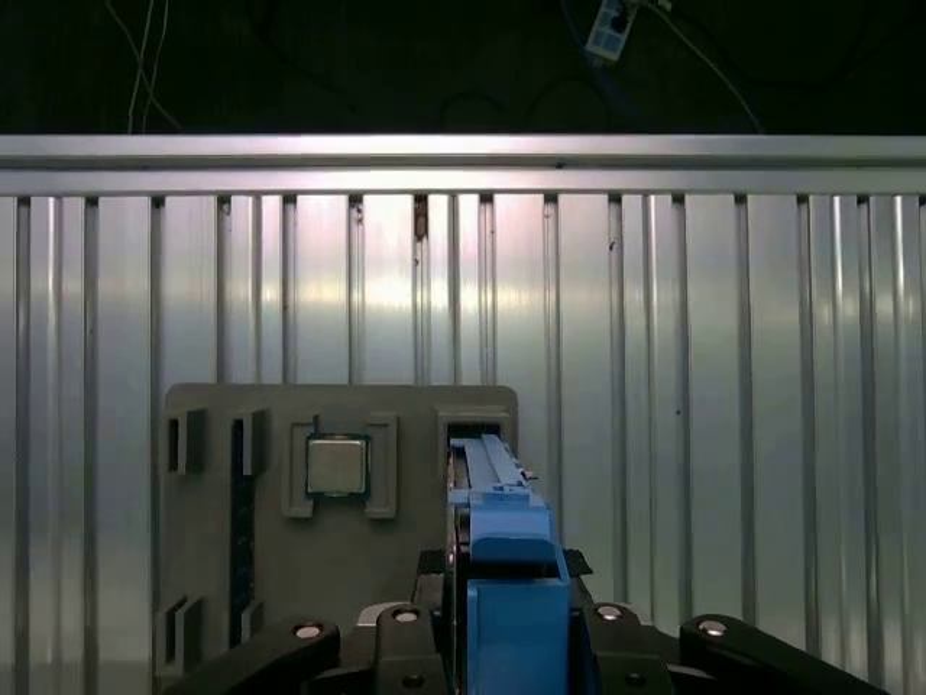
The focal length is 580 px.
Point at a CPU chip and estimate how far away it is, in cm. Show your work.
Location: (336, 468)
Endpoints: (307, 466), (366, 466)
Size in pixels = 366 − 307 = 59 px
True size ≈ 3.4 cm
Distance = focal length × true size ÷ size in pixels = 580 × 3.4 ÷ 59 = 33.4 cm
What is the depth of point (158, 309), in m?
0.348
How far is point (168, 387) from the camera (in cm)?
34.5
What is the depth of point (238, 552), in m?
0.319
